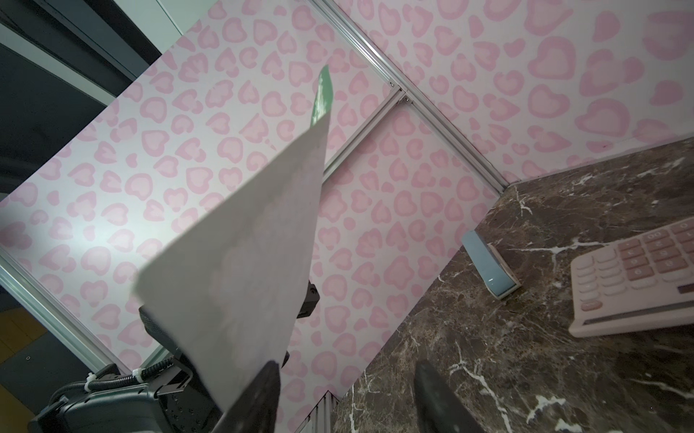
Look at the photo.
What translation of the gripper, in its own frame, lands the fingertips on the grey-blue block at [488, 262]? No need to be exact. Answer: 24 centimeters to the right, then 16 centimeters down, then 26 centimeters forward
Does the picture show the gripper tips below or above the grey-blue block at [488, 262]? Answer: below
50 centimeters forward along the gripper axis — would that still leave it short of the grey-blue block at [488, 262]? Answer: no
